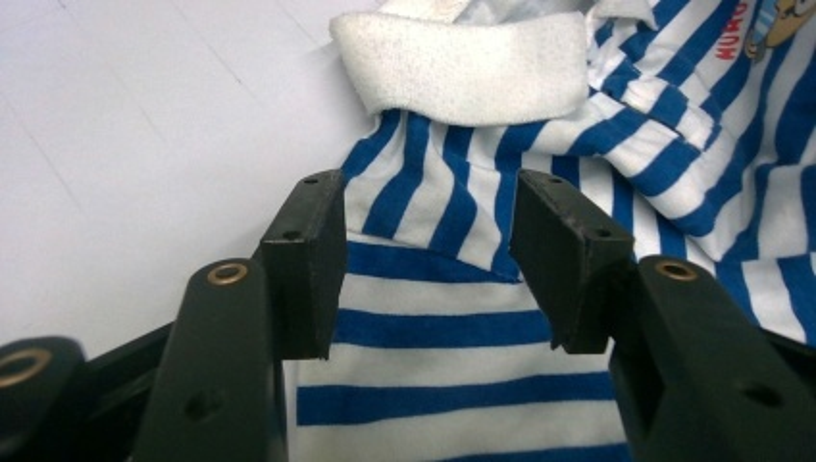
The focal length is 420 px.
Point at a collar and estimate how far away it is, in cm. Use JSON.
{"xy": [462, 66], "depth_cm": 13.5}
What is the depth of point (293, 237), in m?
0.074
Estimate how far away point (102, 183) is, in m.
0.122
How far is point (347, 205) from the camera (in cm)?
12.7
